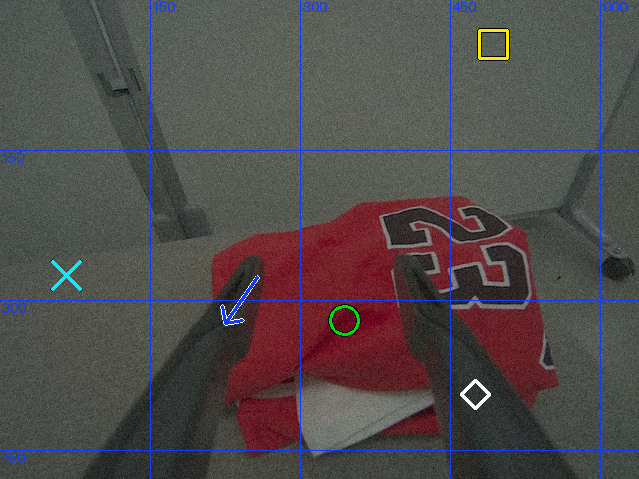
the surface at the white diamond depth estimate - 6 cm
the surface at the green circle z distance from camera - 19 cm
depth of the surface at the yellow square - 54 cm
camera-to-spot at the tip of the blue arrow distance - 7 cm
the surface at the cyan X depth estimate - 34 cm
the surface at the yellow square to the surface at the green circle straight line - 59 cm
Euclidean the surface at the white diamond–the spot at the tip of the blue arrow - 5 cm
